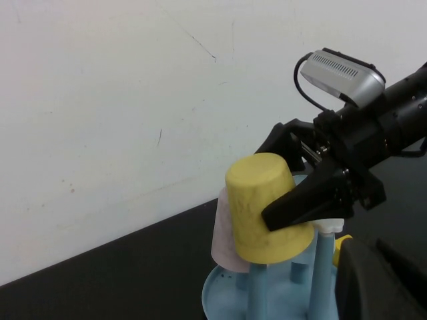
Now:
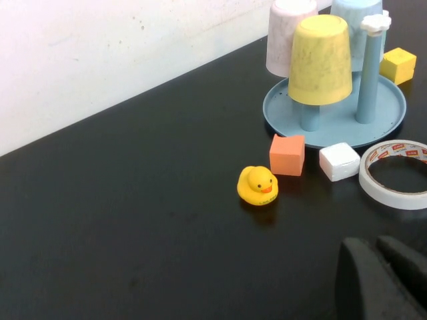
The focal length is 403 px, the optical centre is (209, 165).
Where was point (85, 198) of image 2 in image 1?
out of view
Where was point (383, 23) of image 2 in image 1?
[335, 225]
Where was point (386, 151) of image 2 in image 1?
out of view
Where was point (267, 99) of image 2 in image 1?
[207, 284]
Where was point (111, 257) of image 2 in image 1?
out of view
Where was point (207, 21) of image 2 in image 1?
[148, 185]
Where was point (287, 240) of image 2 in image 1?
out of view
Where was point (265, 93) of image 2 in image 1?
[206, 275]
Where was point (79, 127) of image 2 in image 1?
out of view
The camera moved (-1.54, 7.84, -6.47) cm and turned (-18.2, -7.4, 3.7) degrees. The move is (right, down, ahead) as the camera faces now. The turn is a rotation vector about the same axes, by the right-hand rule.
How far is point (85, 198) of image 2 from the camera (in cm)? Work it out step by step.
In image 1: out of view, so can't triangulate
Depth: about 50.5 cm
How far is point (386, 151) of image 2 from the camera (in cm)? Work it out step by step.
In image 1: out of view, so can't triangulate
Depth: about 48.3 cm
